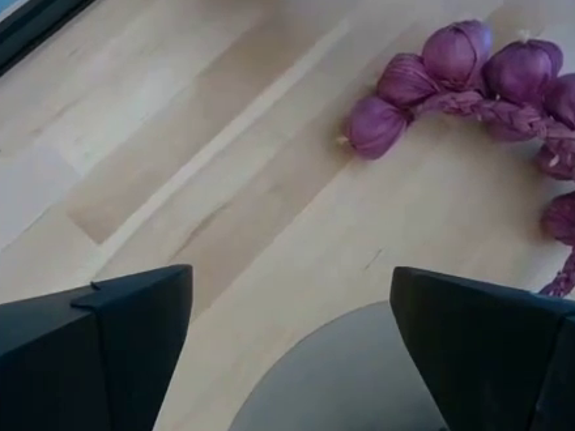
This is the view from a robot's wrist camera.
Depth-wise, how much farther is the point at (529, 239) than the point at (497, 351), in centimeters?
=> It's 33.2 cm deeper.
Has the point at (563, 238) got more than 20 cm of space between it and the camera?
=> Yes.
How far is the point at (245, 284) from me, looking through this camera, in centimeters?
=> 34.1 cm.
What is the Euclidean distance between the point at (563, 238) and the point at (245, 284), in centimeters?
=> Straight line: 28.6 cm.
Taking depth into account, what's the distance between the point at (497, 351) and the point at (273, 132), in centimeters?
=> About 29.9 cm apart.
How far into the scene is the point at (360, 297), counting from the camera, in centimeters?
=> I'd say 36.4 cm.
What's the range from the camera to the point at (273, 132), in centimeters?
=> Close to 35.7 cm.
